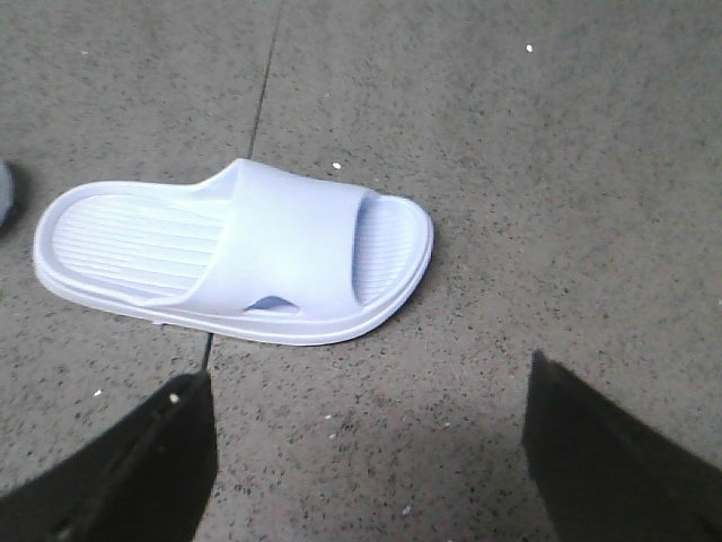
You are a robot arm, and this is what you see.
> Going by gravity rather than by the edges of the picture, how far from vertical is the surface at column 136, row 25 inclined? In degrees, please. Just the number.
90
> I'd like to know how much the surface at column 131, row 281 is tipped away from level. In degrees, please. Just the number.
4
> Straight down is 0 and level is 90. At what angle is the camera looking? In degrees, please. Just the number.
30
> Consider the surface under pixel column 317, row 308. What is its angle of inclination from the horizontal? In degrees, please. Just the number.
49
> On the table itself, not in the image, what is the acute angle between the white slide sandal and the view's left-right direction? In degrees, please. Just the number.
4
